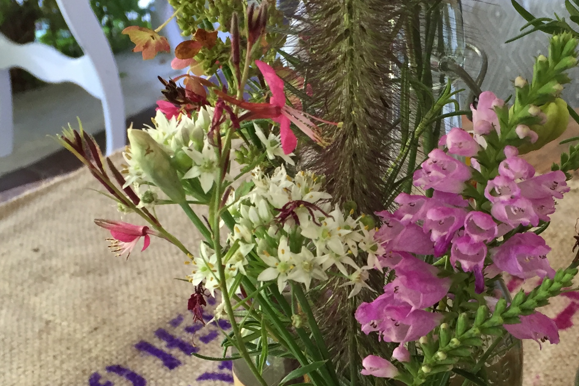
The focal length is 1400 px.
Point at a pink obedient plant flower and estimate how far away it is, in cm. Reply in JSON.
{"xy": [463, 236], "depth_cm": 40.0}
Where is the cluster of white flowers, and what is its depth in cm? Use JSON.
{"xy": [292, 234], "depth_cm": 41.9}
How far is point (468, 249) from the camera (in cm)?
39.7
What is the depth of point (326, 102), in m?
0.443
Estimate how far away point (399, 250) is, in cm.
41.2
